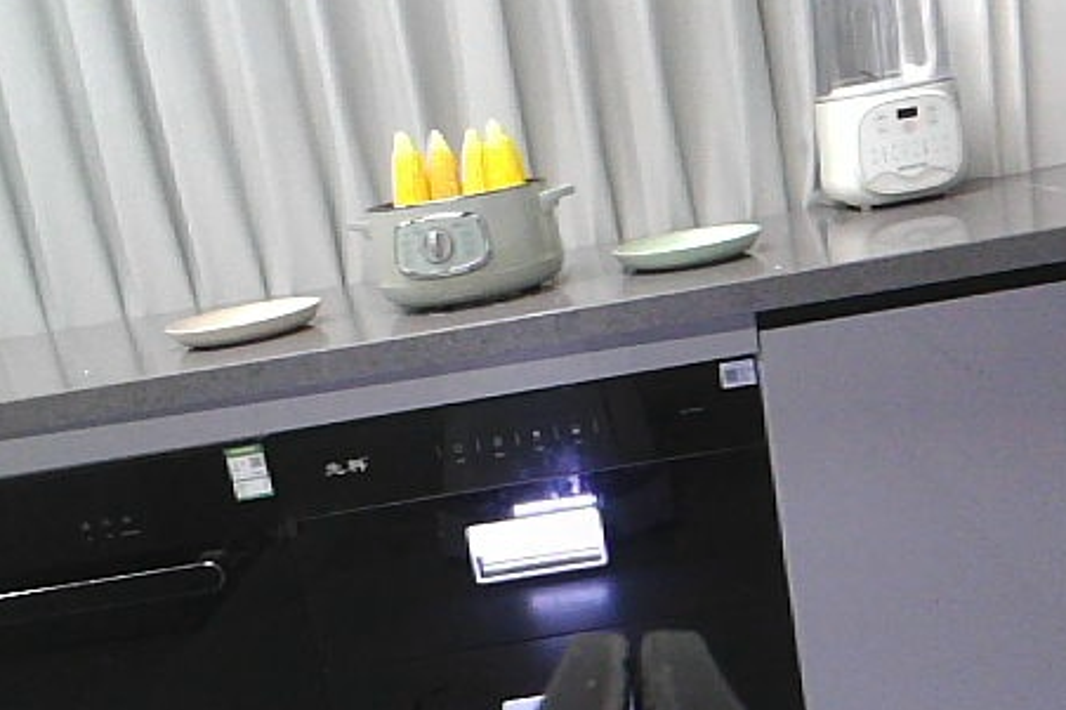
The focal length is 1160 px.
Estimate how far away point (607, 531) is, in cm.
142.3
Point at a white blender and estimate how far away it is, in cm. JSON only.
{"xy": [885, 88], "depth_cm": 169.9}
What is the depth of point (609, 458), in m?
1.397
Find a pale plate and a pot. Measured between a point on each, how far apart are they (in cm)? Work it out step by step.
Pale plate: pixel (267, 317), depth ≈ 149.2 cm
Pot: pixel (482, 246), depth ≈ 142.8 cm
Gap in the image plane ≈ 29.3 cm
Depth gap = 149.2 - 142.8 = 6.4 cm
Straight-line distance = √(gap in the image plane² + depth gap²) = √(29.3² + 6.4²) = 30.0 cm
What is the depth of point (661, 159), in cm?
190.2
